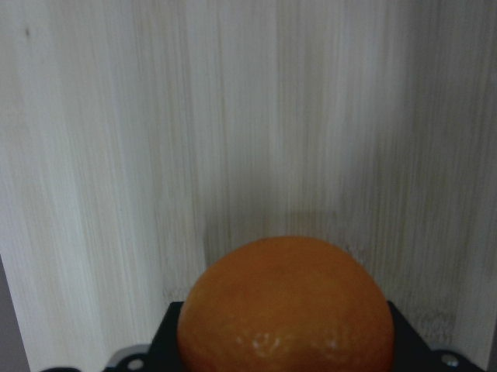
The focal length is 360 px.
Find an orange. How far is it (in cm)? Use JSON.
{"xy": [287, 304], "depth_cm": 10.8}
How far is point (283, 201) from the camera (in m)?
0.151
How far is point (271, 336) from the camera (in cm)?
10.4
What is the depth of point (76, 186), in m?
0.169
